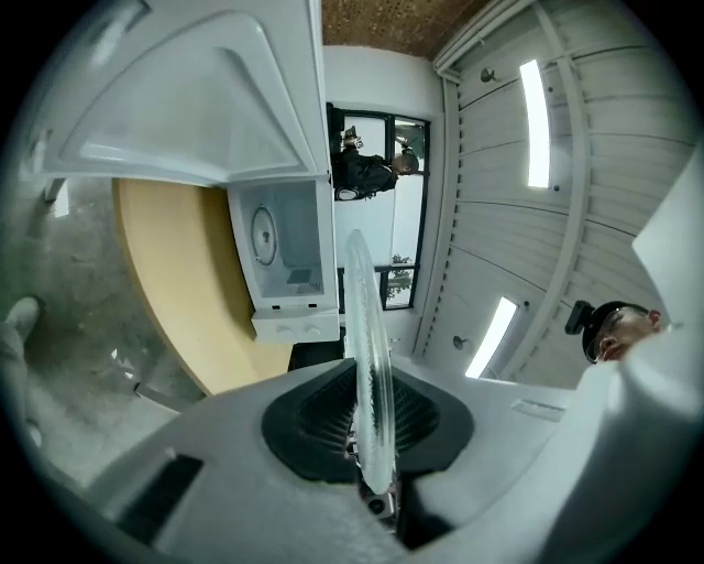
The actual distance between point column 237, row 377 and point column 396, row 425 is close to 415 mm.
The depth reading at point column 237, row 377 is 317 mm.
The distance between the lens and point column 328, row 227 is 358 mm.
